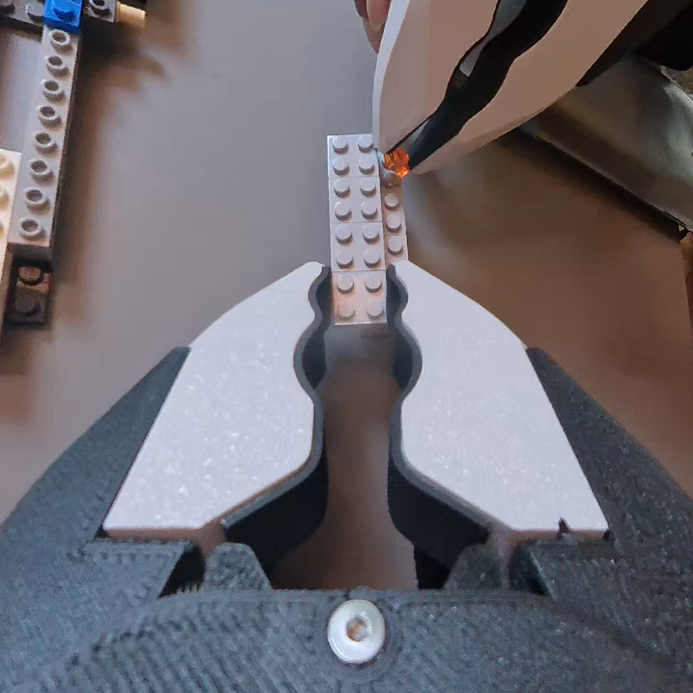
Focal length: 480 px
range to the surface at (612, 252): 23.4 cm
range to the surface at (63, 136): 12.2 cm
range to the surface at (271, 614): 5.4 cm
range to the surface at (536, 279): 20.6 cm
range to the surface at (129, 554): 6.4 cm
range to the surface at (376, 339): 16.5 cm
